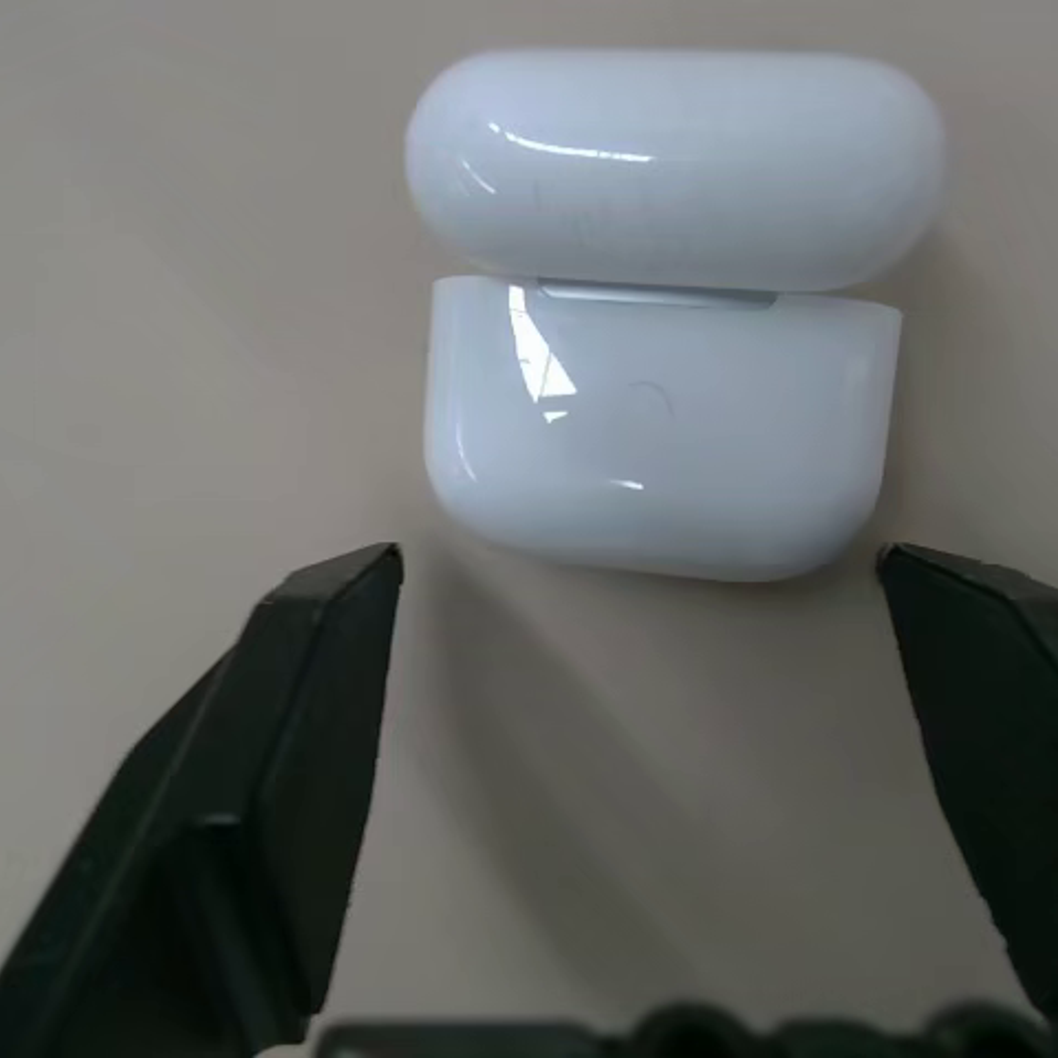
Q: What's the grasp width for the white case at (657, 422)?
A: 0.047 m
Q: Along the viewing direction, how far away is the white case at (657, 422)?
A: 0.086 m
